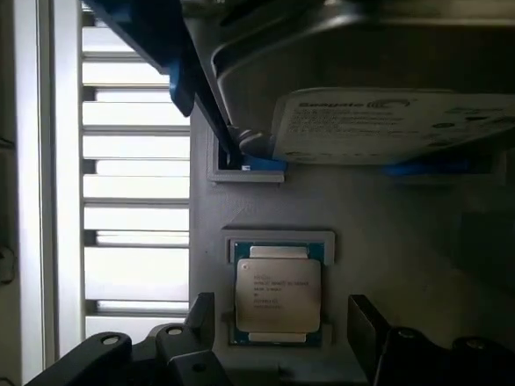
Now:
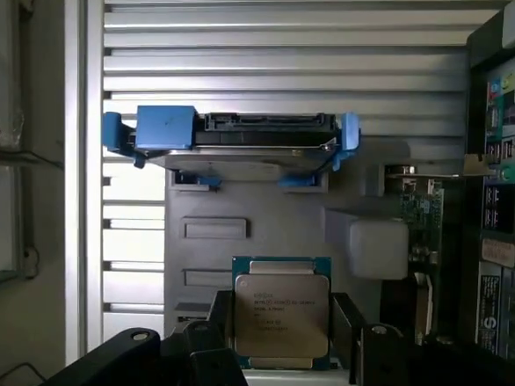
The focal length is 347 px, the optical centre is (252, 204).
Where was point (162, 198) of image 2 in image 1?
[182, 195]
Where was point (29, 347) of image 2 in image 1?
[5, 361]
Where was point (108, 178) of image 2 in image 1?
[91, 161]
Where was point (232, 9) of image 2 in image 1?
out of view
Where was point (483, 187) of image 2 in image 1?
out of view
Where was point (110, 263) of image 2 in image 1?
[96, 301]
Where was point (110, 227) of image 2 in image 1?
[95, 242]
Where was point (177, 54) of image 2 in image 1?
out of view
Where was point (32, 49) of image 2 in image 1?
[3, 18]
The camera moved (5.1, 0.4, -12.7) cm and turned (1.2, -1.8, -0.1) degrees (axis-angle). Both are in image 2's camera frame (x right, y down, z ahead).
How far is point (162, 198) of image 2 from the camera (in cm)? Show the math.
Match in image 1: (182, 195)
Lens distortion: small
With the camera's turn undone = (182, 195) rotated by (-1.2, 1.8, 0.1) degrees = (193, 202)
Parallax in x = 193 - 162 = 31 px
Pixels from centre = 193 - 252 = -59 px
Depth = (focal length × move right - pixels from centre × move ahead) / parallax = (347 × 5.1 - (-59) × (-12.7)) / 31 = (1769.7 - 749.3) / 31 = 1020.4 / 31 = 32.9 cm
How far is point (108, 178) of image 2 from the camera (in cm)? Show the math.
Match in image 1: (91, 161)
Lens distortion: small
With the camera's turn undone = (91, 161) rotated by (-1.2, 1.8, 0.1) degrees = (104, 169)
Parallax in y = 169 - 178 = -9 px, too small to triangulate
Depth by eye ≈ 32.4 cm
